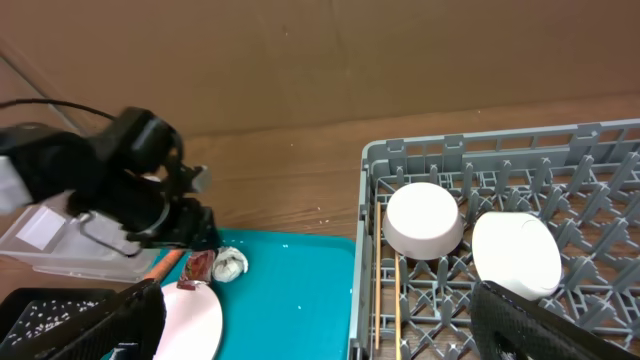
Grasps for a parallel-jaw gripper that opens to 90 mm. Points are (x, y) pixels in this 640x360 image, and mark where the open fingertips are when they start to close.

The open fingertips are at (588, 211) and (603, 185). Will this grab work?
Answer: Yes

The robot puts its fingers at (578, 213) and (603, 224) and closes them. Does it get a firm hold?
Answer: No

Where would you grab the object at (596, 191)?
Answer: [[580, 194], [609, 207]]

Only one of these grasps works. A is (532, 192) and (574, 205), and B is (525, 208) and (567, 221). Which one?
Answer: A

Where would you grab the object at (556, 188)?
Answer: [[537, 197], [565, 206]]

